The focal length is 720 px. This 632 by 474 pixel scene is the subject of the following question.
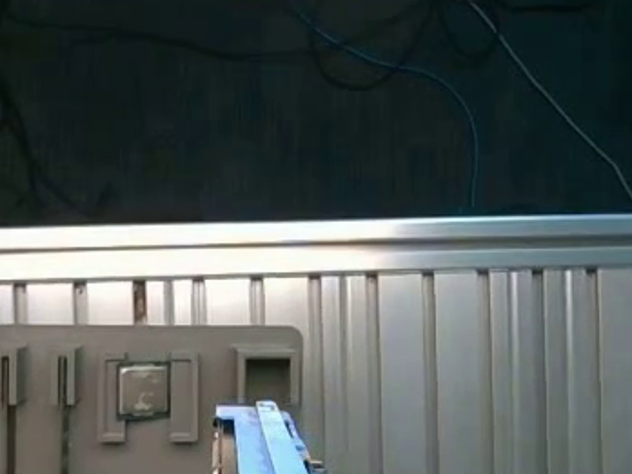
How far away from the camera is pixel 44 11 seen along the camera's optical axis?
1.306 metres

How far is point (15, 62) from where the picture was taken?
129.0 centimetres

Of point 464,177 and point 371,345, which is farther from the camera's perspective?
point 464,177

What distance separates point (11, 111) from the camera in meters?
1.281

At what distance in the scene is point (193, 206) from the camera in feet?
4.337

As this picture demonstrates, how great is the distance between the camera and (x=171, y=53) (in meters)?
1.342

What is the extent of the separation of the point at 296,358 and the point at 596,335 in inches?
8.94

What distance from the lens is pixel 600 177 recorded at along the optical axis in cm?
147.4

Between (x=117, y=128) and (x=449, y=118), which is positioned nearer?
(x=117, y=128)

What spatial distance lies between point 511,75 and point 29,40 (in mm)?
911

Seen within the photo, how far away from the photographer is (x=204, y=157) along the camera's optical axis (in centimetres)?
133.6

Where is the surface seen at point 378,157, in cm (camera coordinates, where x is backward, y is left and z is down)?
(-139.9, -11.4, -14.8)

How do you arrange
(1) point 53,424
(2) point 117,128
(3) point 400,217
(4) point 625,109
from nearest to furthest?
1. (1) point 53,424
2. (2) point 117,128
3. (3) point 400,217
4. (4) point 625,109

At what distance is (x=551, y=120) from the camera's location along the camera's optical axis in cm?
146.7

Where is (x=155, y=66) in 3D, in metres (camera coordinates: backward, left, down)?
(-1.334, 0.299, -0.315)

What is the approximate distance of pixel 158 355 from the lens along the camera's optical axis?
46.0cm

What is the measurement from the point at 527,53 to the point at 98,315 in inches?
47.64

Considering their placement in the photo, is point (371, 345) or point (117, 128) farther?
point (117, 128)

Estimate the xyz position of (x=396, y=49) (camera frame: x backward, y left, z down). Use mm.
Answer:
(-1426, -148, -352)

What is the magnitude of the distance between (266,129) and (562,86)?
22.98 inches

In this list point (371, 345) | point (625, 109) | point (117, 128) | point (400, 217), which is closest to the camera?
point (371, 345)

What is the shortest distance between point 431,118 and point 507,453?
3.254 ft

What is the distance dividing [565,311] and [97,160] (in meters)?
0.981
